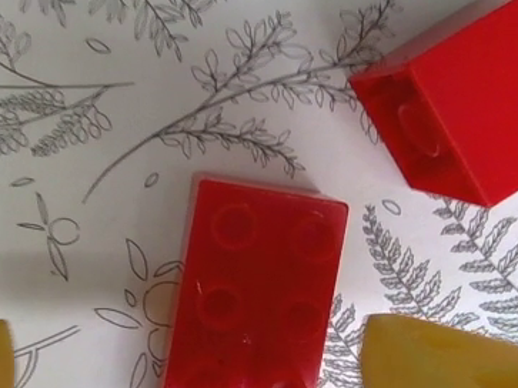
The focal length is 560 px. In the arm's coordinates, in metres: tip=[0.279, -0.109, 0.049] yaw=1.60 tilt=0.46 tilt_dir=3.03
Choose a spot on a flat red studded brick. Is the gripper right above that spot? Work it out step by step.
Flat red studded brick: pixel (254, 330)
Going straight down, the gripper lands at: (182, 308)
Offset right in the picture ≈ 0.015 m
Offset up in the picture ≈ -0.004 m
Picture right, in the arm's axes = (cos(yaw), sin(yaw)) = (cos(1.60), sin(1.60)) = (-0.029, 1.000)
Picture up, in the arm's axes = (-sin(yaw), cos(yaw)) = (-1.000, -0.029)
Move = offset right × picture right + offset up × picture up = 0.015 × (-0.029, 1.000) + (-0.004) × (-1.000, -0.029) = (0.004, 0.015) m
New position = tip + move = (0.279, -0.109) + (0.004, 0.015) = (0.283, -0.094) m
Length of the move = √(0.004² + 0.015²) = 0.016 m
Lined up (within 0.02 m)? 0.016 < 0.02, so yes
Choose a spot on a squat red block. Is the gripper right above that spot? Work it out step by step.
Squat red block: pixel (495, 87)
Going straight down, the gripper lands at: (182, 308)
Offset right in the picture ≈ 0.058 m
Offset up in the picture ≈ 0.042 m
Picture right, in the arm's axes = (cos(yaw), sin(yaw)) = (cos(1.60), sin(1.60)) = (-0.029, 1.000)
Picture up, in the arm's axes = (-sin(yaw), cos(yaw)) = (-1.000, -0.029)
Move = offset right × picture right + offset up × picture up = 0.058 × (-0.029, 1.000) + 0.042 × (-1.000, -0.029) = (-0.044, 0.057) m
New position = tip + move = (0.279, -0.109) + (-0.044, 0.057) = (0.235, -0.052) m
Length of the move = √((-0.044)² + 0.057²) = 0.072 m
Lined up (within 0.02 m)? 0.072 ≥ 0.02, so no
